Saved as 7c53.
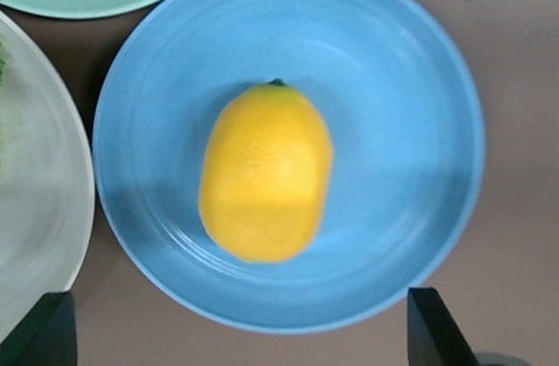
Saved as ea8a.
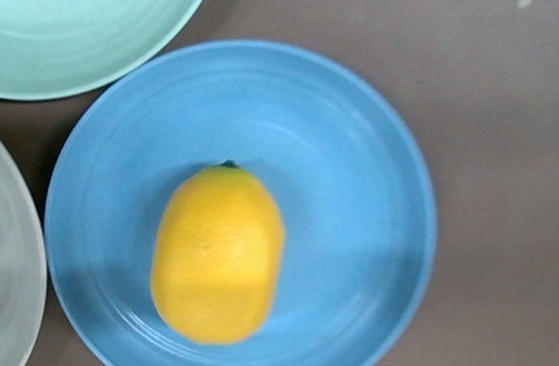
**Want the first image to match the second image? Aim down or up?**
Up.

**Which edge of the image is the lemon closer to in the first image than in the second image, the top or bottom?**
Top.

